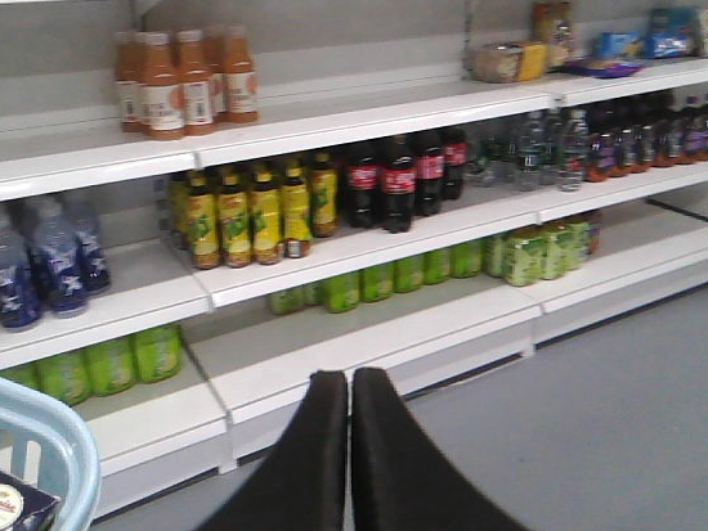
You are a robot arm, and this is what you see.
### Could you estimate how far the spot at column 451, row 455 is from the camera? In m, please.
About 1.45 m.

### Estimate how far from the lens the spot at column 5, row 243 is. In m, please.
About 1.13 m.

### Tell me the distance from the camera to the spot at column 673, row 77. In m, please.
About 1.74 m.

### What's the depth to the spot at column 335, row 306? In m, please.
About 1.66 m.

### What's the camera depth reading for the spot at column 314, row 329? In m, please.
About 1.62 m.

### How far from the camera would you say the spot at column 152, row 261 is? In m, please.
About 1.43 m.

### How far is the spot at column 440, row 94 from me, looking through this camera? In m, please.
About 1.60 m.

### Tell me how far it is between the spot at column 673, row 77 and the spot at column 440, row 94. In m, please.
About 0.66 m.

